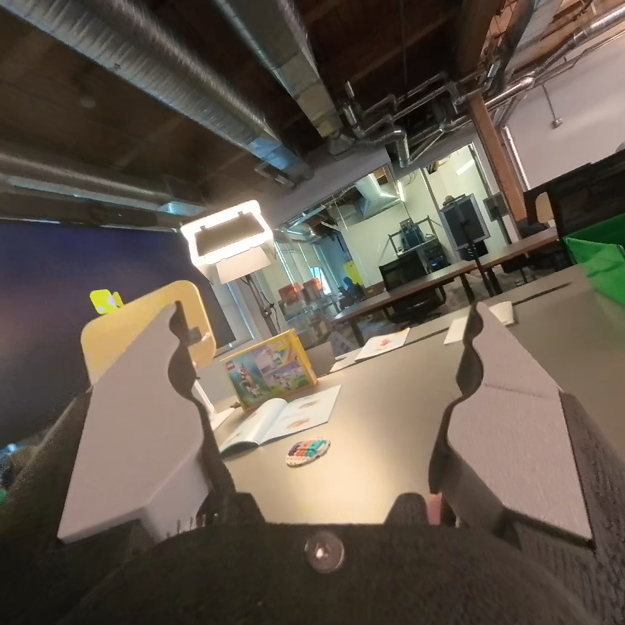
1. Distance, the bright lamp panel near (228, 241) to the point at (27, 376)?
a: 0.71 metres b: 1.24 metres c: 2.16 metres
b: 1.24 metres
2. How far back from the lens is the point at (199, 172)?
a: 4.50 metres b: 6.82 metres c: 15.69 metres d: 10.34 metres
a: 4.50 metres
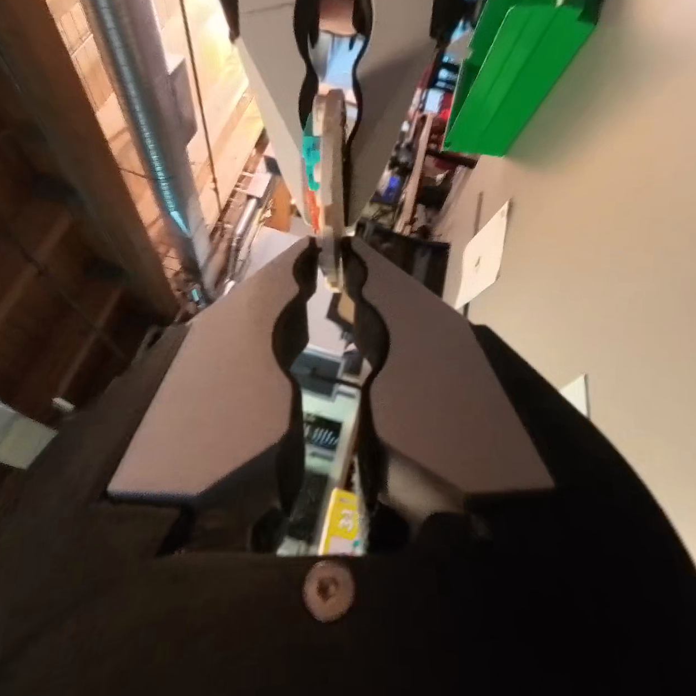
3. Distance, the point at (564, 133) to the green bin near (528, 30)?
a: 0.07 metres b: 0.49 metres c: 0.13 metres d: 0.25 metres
c: 0.13 metres
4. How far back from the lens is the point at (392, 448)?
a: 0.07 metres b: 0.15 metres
a: 0.07 metres
